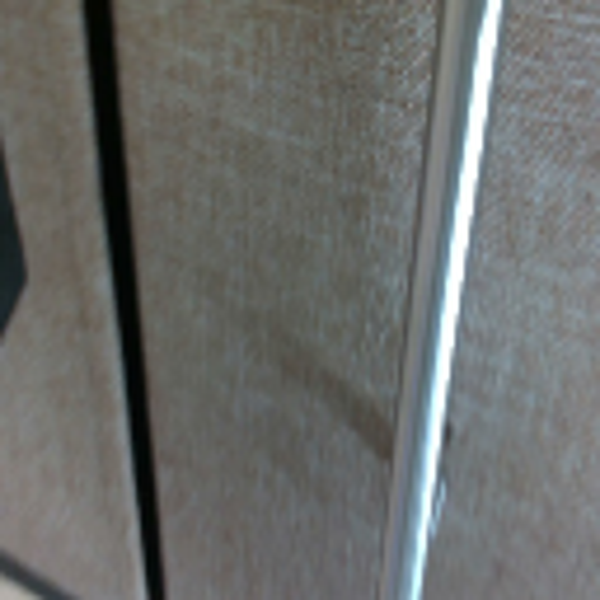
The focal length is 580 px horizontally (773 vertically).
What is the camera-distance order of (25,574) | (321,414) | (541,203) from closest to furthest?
(541,203) → (321,414) → (25,574)

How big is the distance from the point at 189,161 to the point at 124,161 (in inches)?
0.90

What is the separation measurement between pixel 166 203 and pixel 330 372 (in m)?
0.06

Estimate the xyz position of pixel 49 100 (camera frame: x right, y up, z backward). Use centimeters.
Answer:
(-7.5, 4.4, -17.5)

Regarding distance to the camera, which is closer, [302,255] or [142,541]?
[302,255]

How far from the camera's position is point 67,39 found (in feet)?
0.54

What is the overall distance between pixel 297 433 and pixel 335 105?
0.268 ft

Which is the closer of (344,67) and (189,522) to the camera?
(344,67)

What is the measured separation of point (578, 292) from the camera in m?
0.13

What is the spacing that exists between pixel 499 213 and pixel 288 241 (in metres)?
0.06

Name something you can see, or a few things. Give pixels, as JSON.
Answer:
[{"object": "thin silver handle", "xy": [438, 307]}]

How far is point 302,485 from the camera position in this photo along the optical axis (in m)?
0.19

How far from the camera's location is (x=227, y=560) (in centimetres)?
22.4

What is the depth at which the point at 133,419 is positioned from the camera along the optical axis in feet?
0.70

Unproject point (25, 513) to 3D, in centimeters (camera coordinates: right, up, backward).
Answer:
(-12.5, -7.3, -26.5)

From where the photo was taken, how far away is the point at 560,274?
13.4 centimetres

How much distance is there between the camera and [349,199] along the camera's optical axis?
0.15 meters

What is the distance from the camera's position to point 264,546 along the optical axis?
0.21 meters
